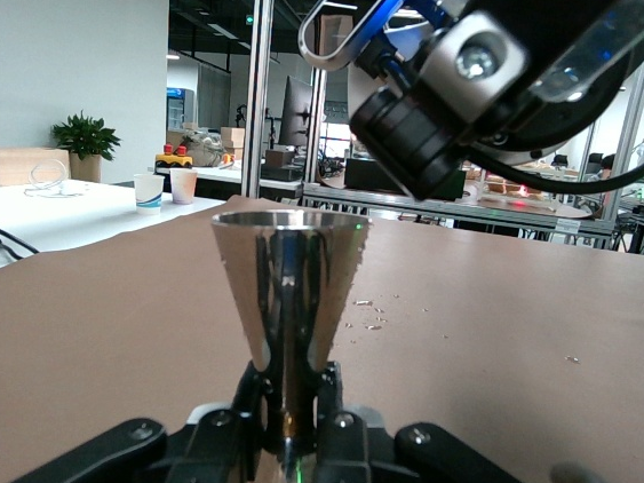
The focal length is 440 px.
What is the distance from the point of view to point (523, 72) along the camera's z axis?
15.5 centimetres

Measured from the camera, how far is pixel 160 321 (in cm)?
45.8

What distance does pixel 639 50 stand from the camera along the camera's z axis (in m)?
0.172

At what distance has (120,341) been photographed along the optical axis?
0.407 meters

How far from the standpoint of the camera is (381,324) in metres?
0.509

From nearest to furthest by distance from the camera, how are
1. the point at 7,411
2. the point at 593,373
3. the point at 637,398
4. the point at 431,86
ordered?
1. the point at 431,86
2. the point at 7,411
3. the point at 637,398
4. the point at 593,373

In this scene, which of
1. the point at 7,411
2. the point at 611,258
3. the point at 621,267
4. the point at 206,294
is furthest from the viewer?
the point at 611,258

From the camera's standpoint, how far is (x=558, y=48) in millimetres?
148

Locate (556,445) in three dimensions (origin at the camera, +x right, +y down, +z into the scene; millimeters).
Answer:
(173, 151, 327)

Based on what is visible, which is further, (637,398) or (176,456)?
(637,398)

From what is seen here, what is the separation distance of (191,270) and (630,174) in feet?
1.735

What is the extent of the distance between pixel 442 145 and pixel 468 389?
11.11 inches

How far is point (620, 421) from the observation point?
36.6 centimetres

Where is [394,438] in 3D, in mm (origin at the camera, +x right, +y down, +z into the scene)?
(19, 53, 120)

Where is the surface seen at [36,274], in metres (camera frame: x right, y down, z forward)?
(-0.356, 0.041, 0.546)

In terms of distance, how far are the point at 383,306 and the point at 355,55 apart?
401 millimetres

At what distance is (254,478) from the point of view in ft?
0.419

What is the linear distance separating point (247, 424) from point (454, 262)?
2.442 feet

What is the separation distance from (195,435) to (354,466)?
43 mm

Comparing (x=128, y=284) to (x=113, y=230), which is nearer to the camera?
(x=128, y=284)

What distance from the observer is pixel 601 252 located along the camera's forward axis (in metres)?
1.047

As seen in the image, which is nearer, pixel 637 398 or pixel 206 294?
pixel 637 398

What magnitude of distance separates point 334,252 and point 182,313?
415 millimetres
